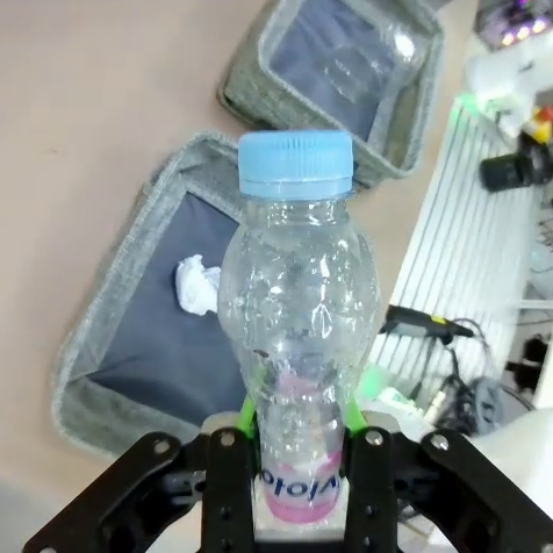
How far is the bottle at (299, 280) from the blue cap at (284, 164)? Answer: Roughly 28 millimetres
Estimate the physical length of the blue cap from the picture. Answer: Roughly 29 millimetres
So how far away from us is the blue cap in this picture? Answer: Roughly 98 millimetres
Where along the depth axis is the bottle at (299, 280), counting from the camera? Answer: Roughly 100 millimetres
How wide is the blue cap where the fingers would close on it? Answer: Roughly 16 millimetres
